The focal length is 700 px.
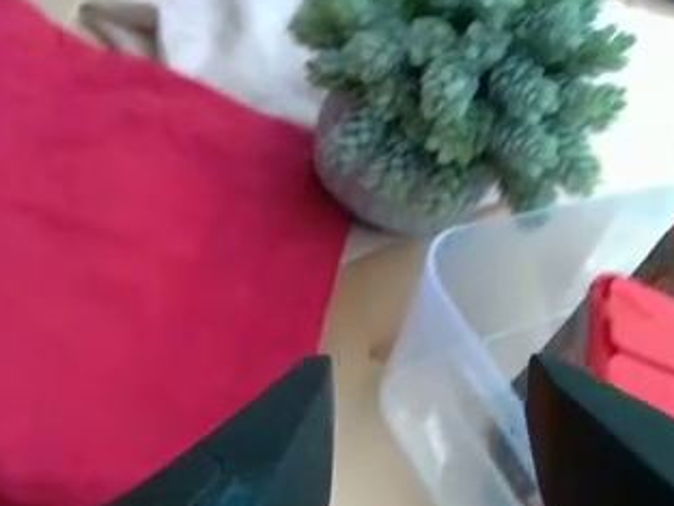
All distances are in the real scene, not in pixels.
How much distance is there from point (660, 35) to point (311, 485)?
70.1cm

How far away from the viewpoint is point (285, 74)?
0.419 metres

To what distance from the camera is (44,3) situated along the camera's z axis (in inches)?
16.54

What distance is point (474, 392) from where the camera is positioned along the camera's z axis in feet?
0.754

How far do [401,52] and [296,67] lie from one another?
6.25 inches

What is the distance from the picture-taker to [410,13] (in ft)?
0.943

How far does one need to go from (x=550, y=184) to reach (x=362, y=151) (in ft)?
0.260

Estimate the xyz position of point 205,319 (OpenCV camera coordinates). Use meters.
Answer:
(-0.054, 0.028, 0.291)

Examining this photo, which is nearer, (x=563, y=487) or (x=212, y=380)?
(x=563, y=487)

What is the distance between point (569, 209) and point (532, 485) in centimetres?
12.9

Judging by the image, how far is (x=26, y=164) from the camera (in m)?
0.316

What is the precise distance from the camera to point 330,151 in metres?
0.305

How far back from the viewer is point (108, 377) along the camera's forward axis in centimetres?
26.0

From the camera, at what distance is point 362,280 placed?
34.0 cm

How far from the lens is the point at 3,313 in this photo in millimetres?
265

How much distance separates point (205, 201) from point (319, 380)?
0.249 metres

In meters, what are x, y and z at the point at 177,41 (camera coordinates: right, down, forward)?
(-0.089, -0.118, 0.397)

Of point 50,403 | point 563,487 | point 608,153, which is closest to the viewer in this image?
point 563,487

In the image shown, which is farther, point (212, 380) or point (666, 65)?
point (666, 65)

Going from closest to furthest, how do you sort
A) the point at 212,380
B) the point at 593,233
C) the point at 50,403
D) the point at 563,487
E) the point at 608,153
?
the point at 563,487, the point at 50,403, the point at 212,380, the point at 593,233, the point at 608,153

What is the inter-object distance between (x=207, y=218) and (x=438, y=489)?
0.158 meters

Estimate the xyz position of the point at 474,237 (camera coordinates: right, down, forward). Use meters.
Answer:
(0.053, -0.006, 0.267)

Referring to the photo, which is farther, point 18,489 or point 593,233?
point 593,233
